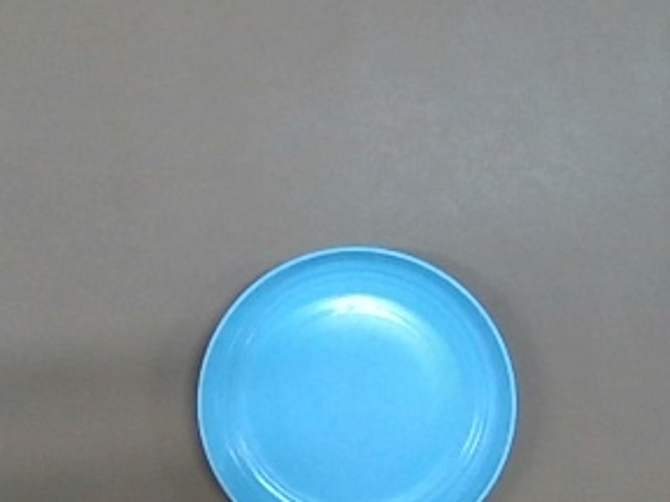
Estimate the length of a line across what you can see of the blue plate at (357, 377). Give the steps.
Actual size ≈ 19.7 cm
Edge pixels: (198, 403), (515, 403)
Apparent size = 515 − 198 = 317 px
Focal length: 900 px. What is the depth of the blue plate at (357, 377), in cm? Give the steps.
Depth = focal length × actual size ÷ apparent size = 900 × 19.7 ÷ 317 = 55.9 cm
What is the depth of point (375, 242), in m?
0.573
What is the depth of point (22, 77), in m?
0.574
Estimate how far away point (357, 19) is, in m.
0.564
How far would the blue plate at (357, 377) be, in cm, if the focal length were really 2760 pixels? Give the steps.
Depth = focal length × actual size ÷ apparent size = 2760 × 19.7 ÷ 317 = 171.5 cm
